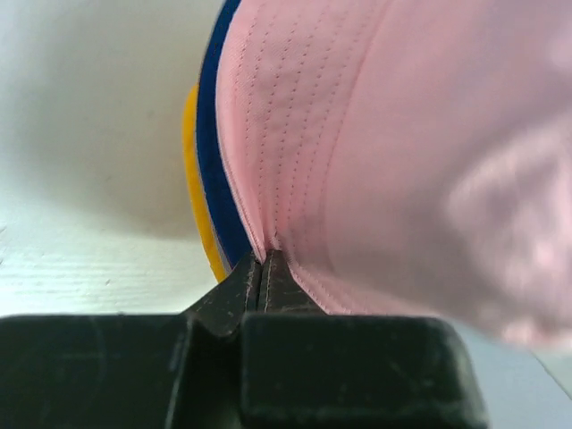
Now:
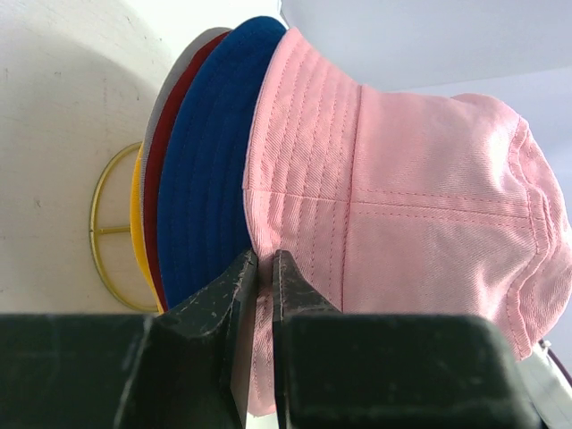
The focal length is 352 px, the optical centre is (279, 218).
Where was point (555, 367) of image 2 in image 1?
out of view
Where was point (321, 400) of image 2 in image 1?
on the gripper
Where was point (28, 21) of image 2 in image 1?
out of view
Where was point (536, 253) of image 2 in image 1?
out of view
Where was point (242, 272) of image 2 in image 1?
on the gripper
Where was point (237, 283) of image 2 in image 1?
on the gripper
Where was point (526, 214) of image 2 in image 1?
out of view
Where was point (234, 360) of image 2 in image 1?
on the gripper
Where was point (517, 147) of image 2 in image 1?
out of view
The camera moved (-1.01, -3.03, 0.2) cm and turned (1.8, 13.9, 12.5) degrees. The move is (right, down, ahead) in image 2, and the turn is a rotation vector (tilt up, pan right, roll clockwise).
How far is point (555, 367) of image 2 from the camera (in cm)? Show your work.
Same point in image 1: out of view, so can't triangulate
Estimated depth ≈ 46.3 cm
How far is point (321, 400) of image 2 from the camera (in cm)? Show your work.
Same point in image 1: it moves with the camera, so can't triangulate
Estimated depth ≈ 2.9 cm
